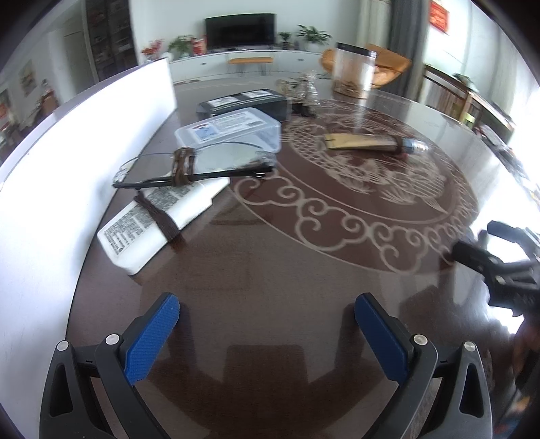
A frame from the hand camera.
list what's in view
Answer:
Dark patterned table, eyeglasses, small boxes or cases, a canister, a TV, plants, gripper fingers
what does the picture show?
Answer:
A gripper with blue-edged fingers is over a dark patterned table holding glasses and several small items, with a room with a TV and plants behind it.
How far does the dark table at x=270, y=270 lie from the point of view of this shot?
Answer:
125 millimeters
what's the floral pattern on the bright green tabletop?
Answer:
The tabletop is dark brown, not green; the pattern is light swirls
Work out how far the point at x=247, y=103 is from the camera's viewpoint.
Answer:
214 millimeters
